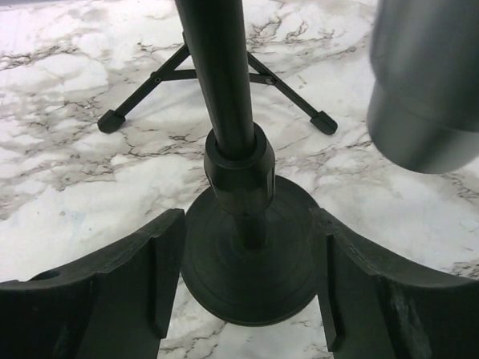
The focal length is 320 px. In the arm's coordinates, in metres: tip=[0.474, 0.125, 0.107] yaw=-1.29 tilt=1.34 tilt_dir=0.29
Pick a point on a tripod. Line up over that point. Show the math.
Tripod: at (109, 123)
Where the gripper would land: (246, 217)
Error right in the image ≈ -0.123 m
Error up in the image ≈ 0.110 m
Image right, in the arm's axes = (cos(yaw), sin(yaw)) = (cos(-1.29), sin(-1.29)) = (0.277, -0.961)
Image up, in the arm's axes = (-sin(yaw), cos(yaw)) = (0.961, 0.277)
Move = error right × image right + error up × image up = -0.123 × (0.277, -0.961) + 0.110 × (0.961, 0.277) = (0.072, 0.149) m
Target = tip + move = (0.474, 0.125) + (0.072, 0.149) = (0.546, 0.274) m
Distance to move = √(0.072² + 0.149²) = 0.165 m
Lined up already (within 0.02 m)? 0.165 ≥ 0.02, so no
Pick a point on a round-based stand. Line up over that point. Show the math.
Round-based stand: at (257, 288)
Where the gripper would land: (246, 217)
Error right in the image ≈ 0.002 m
Error up in the image ≈ -0.022 m
Image right, in the arm's axes = (cos(yaw), sin(yaw)) = (cos(-1.29), sin(-1.29)) = (0.277, -0.961)
Image up, in the arm's axes = (-sin(yaw), cos(yaw)) = (0.961, 0.277)
Move = error right × image right + error up × image up = 0.002 × (0.277, -0.961) + (-0.022) × (0.961, 0.277) = (-0.021, -0.008) m
Target = tip + move = (0.474, 0.125) + (-0.021, -0.008) = (0.453, 0.117) m
Distance to move = √((-0.021)² + (-0.008)²) = 0.022 m
Lined up already (within 0.02 m)? 0.022 ≥ 0.02, so no
